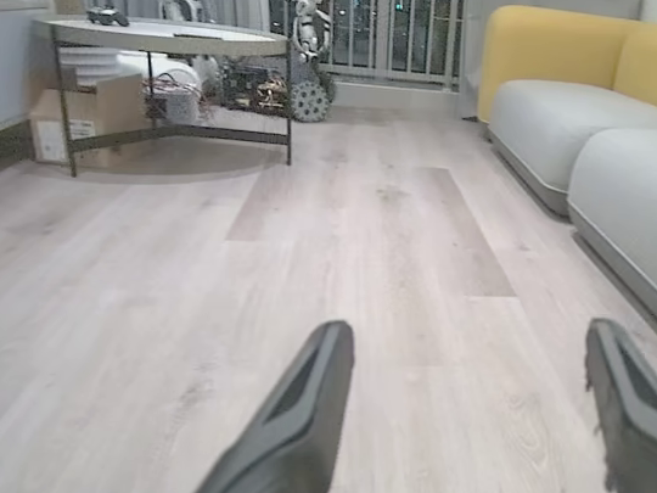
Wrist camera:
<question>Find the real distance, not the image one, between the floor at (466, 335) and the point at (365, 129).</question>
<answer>Approximately 1956mm.</answer>
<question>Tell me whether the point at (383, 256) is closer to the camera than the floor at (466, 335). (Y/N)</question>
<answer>N.</answer>
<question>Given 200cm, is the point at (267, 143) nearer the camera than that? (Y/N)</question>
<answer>N.</answer>
